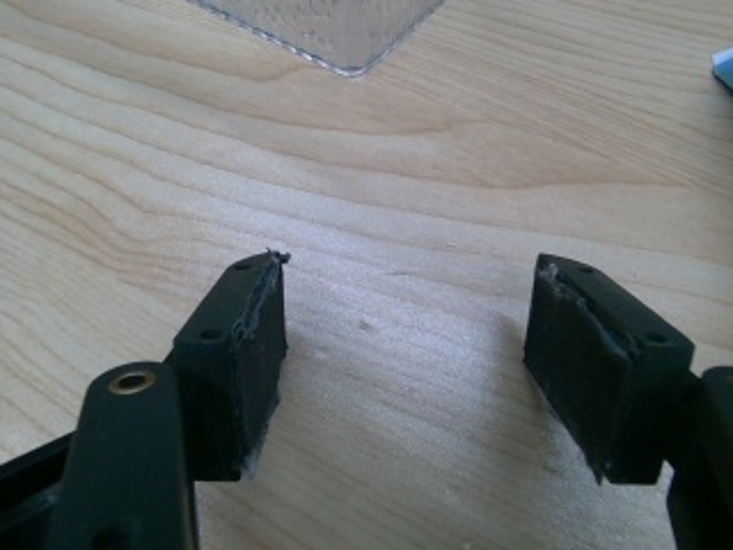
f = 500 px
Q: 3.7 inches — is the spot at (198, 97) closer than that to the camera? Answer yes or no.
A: No
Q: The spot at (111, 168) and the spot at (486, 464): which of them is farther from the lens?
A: The spot at (111, 168)
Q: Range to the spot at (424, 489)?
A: Roughly 3.8 inches
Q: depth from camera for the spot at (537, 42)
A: Roughly 6.2 inches
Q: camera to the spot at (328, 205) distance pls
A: Roughly 5.0 inches
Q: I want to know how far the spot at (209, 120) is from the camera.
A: Roughly 5.6 inches
